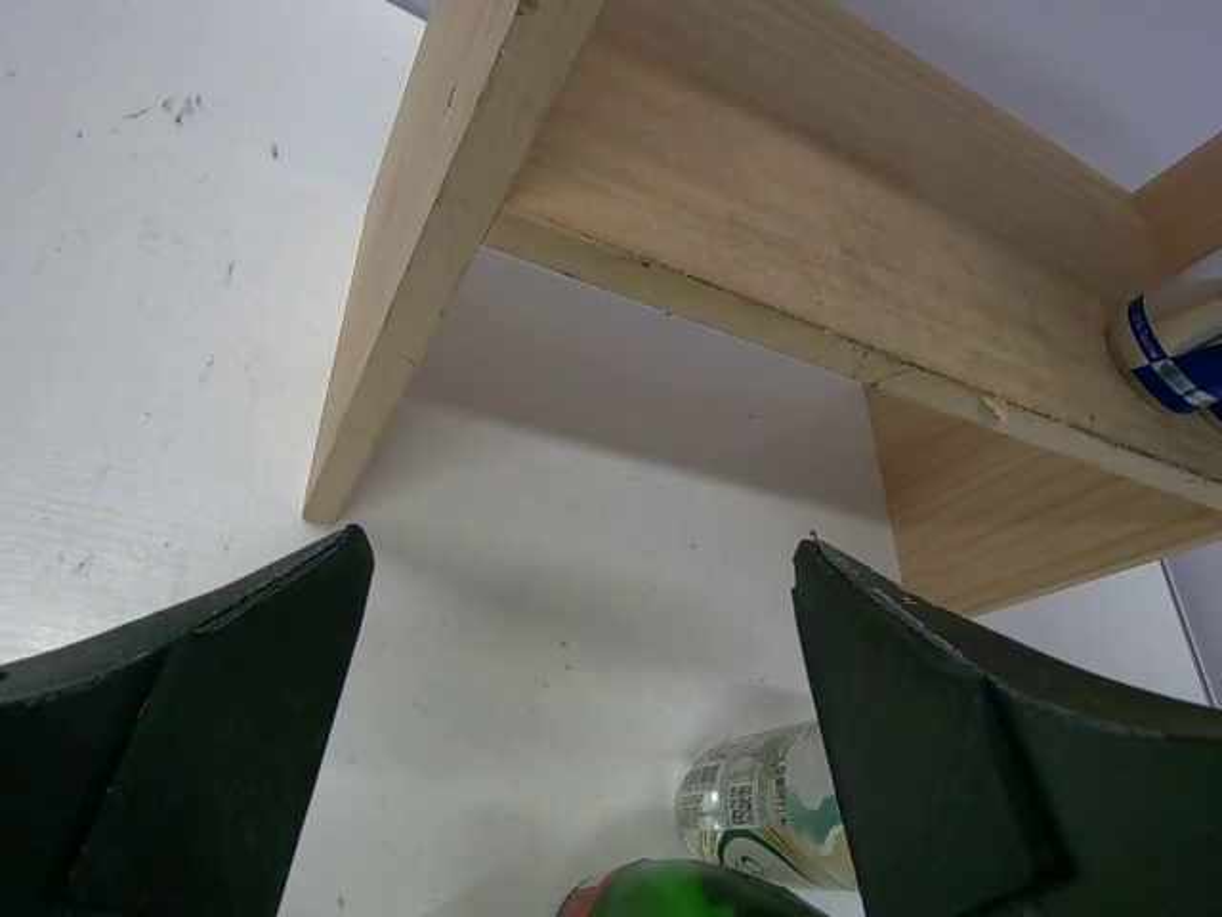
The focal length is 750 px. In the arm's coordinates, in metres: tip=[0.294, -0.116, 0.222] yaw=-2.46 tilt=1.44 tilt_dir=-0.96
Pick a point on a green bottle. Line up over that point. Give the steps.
Green bottle: at (646, 887)
Spot straight below the gripper: (343, 732)
Error right in the image: about 0.099 m
Error up in the image: about -0.054 m
Image right, in the arm's axes = (cos(yaw), sin(yaw)) = (cos(-2.46), sin(-2.46)) = (-0.777, -0.630)
Image up, in the arm's axes = (-sin(yaw), cos(yaw)) = (0.630, -0.777)
Move = error right * image right + error up * image up = 0.099 * (-0.777, -0.630) + (-0.054) * (0.630, -0.777) = (-0.111, -0.020) m
New position = tip + move = (0.294, -0.116) + (-0.111, -0.020) = (0.183, -0.136) m
Distance to move = sqrt((-0.111)^2 + (-0.020)^2) = 0.113 m
Already lined up (within 0.02 m)? 0.113 >= 0.02, so no
